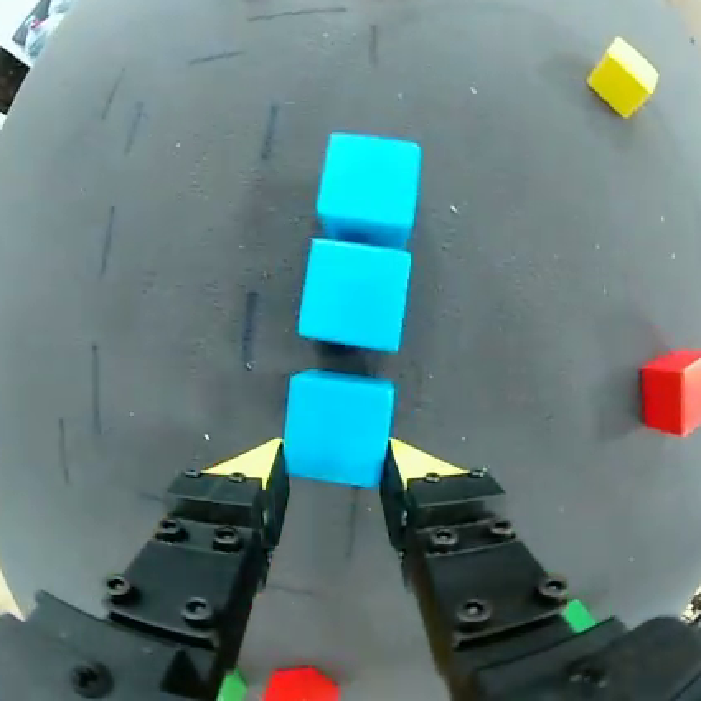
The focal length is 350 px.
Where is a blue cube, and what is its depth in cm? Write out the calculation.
Location: (338, 413)
Endpoints: (286, 422), (389, 434)
Size in pixels = √((389 − 286)² + (434 − 422)²) = 104 px
Real size ≈ 3.1 cm
Depth = focal length × real size ÷ size in pixels = 350 × 3.1 ÷ 104 = 10.4 cm
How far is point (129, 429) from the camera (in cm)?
13.7
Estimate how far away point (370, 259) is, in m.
0.102
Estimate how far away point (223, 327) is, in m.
0.135
